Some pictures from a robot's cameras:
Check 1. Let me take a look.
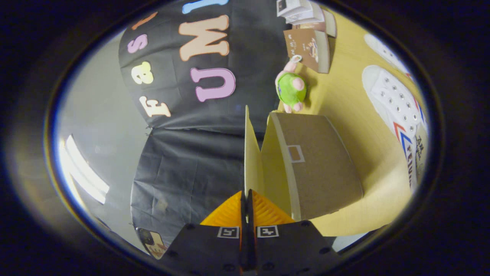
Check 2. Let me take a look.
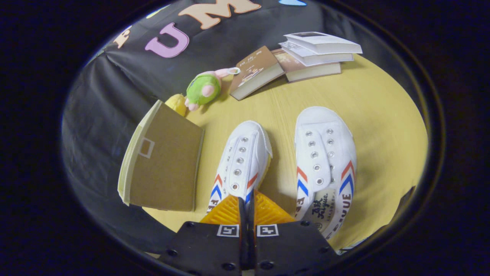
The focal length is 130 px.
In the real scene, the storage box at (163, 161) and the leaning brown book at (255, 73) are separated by 33.0cm, point to point.
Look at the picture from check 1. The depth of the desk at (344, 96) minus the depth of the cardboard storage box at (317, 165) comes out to 3.0cm.
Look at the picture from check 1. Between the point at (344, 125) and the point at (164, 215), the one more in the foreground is the point at (344, 125).
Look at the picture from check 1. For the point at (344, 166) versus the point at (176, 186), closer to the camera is the point at (344, 166).
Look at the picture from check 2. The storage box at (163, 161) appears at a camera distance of 22.4cm.
